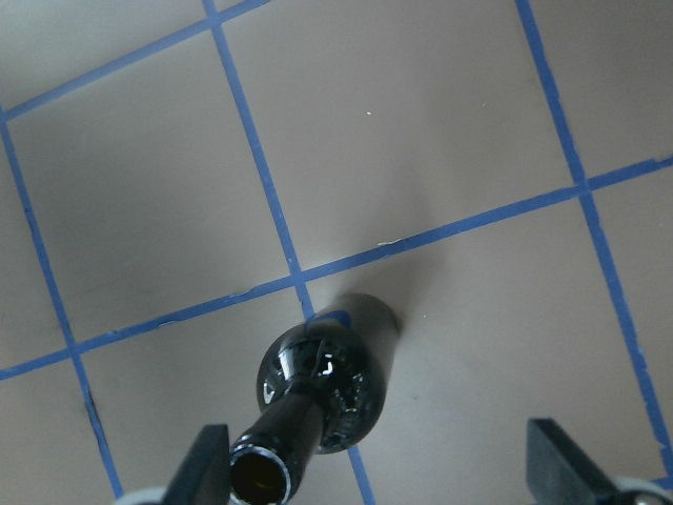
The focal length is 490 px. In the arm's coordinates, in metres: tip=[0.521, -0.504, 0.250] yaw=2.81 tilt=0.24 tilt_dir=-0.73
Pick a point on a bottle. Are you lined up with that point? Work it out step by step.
Bottle: at (323, 374)
Where the gripper would land: (420, 321)
Error right in the image ≈ -0.040 m
Error up in the image ≈ -0.003 m
Image right, in the arm's axes = (cos(yaw), sin(yaw)) = (cos(2.81), sin(2.81)) = (-0.946, 0.326)
Image up, in the arm's axes = (-sin(yaw), cos(yaw)) = (-0.326, -0.946)
Move = error right × image right + error up × image up = -0.040 × (-0.946, 0.326) + (-0.003) × (-0.326, -0.946) = (0.039, -0.010) m
New position = tip + move = (0.521, -0.504) + (0.039, -0.010) = (0.560, -0.514) m
Length of the move = √(0.039² + (-0.010)²) = 0.040 m
Lined up (within 0.02 m)? 0.040 ≥ 0.02, so no
